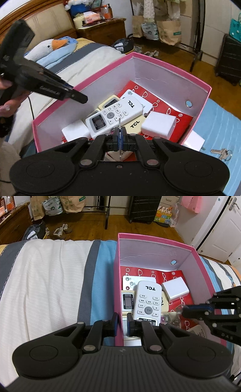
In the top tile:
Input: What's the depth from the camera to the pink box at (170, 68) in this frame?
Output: 20.3 centimeters
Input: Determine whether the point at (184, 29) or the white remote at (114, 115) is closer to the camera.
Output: the white remote at (114, 115)
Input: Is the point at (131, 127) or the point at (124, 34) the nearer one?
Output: the point at (131, 127)
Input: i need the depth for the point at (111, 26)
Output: 84.0 centimeters
